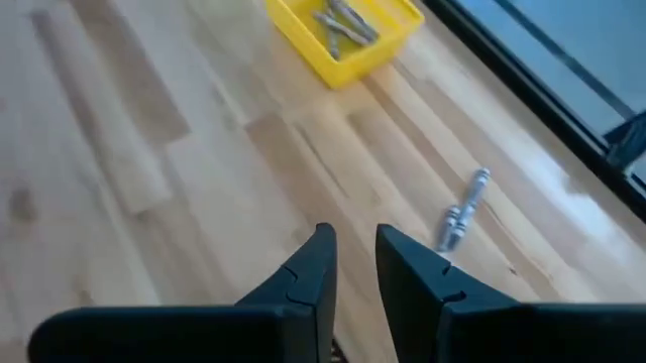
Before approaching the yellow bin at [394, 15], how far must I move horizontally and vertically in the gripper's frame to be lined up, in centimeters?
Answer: 5.7 cm to the right, 10.0 cm up
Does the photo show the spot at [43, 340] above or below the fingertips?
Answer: below
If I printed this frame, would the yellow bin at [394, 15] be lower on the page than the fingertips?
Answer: no
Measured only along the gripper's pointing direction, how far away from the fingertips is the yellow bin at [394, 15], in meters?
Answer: approximately 0.290 m
